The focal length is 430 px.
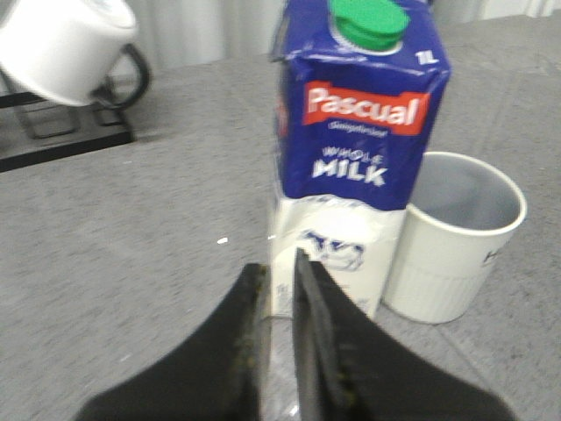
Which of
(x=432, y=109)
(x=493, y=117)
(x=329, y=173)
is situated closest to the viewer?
(x=432, y=109)

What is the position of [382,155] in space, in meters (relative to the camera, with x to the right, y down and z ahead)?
(0.049, -0.017, 0.208)

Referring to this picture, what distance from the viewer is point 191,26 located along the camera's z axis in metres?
0.592

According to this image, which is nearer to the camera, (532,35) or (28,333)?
(28,333)

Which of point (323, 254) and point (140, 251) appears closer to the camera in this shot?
point (323, 254)

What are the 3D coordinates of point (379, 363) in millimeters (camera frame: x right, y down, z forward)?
(16, 27, 69)

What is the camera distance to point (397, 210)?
23.2cm

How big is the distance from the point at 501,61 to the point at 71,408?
2.423ft

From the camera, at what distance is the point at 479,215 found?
0.296m

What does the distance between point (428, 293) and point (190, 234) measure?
0.631ft

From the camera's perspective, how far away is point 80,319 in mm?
295

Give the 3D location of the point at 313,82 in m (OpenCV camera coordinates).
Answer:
(0.014, -0.047, 0.186)

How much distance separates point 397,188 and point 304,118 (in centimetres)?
6.3

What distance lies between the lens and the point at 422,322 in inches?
12.16

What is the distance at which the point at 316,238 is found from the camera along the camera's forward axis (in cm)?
24.7

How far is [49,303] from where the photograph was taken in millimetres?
303

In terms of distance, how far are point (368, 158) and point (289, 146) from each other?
3.9 centimetres

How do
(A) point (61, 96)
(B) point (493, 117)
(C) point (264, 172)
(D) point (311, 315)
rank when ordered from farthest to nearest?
(B) point (493, 117)
(C) point (264, 172)
(A) point (61, 96)
(D) point (311, 315)

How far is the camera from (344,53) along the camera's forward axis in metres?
0.182

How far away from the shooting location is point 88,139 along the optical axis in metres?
0.438

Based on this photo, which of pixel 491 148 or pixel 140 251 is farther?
pixel 491 148

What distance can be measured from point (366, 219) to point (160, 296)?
0.546ft

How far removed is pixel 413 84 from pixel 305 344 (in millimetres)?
126
